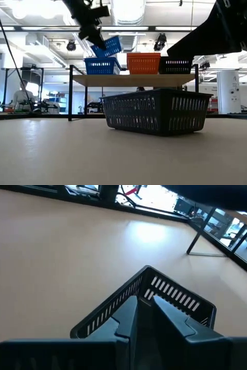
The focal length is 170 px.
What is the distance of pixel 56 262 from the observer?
273 mm

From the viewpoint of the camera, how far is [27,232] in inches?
12.22

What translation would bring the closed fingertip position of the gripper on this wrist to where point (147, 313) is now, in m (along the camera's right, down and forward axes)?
(0.017, 0.031, 0.127)

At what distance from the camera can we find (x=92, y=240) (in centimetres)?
35.8

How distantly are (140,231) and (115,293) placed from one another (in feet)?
1.109

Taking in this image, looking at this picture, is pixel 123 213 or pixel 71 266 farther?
pixel 123 213

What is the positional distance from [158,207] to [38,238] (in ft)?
1.600

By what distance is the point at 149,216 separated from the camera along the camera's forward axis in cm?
59.8

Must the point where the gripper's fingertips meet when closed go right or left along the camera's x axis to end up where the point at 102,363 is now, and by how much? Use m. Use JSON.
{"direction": "left", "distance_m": 0.021}

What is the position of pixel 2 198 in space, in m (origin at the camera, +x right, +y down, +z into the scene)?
(-0.262, -0.173, 0.379)

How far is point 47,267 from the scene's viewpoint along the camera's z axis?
259 mm

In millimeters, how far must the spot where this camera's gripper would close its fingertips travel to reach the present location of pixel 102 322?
73

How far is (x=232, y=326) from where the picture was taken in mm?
274

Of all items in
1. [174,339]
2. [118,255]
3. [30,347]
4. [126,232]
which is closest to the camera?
[30,347]

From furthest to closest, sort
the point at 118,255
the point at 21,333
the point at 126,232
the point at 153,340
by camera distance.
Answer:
the point at 126,232 > the point at 118,255 > the point at 153,340 > the point at 21,333

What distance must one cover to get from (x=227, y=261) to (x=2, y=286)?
0.561 meters

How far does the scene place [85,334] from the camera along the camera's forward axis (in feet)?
0.467

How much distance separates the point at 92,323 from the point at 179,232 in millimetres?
518

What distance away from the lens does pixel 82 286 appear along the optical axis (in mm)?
250

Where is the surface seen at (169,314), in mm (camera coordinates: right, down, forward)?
(21, 17, 77)

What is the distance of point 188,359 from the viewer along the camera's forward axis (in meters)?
0.057

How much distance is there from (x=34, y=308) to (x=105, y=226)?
0.938 feet

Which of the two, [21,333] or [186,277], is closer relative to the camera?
[21,333]

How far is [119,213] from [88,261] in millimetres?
288

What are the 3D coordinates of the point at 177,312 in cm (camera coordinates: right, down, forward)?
(2.6, 1.7, 8.0)

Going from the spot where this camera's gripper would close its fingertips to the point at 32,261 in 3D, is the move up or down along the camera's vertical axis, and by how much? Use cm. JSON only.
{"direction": "up", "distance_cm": 4.3}

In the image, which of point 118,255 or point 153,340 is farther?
point 118,255
